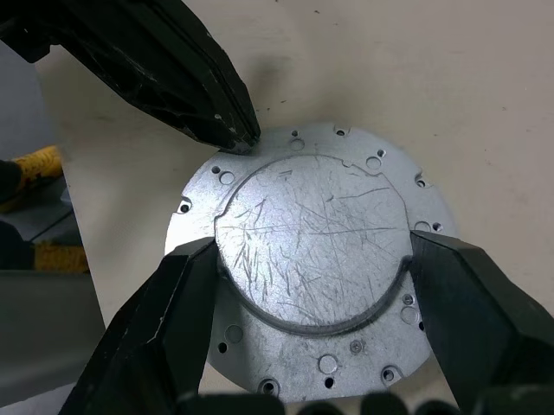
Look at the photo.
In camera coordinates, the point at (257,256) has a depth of 3.9 in.
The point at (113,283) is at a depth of 5.3 in.
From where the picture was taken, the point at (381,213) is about 4.0 in away.
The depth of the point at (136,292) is 2.7 in.
